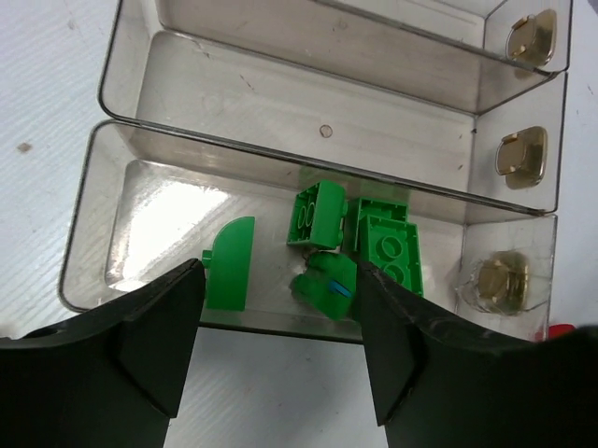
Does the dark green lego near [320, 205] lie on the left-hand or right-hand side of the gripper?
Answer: Right.
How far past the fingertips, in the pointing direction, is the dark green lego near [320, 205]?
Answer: 40 mm.
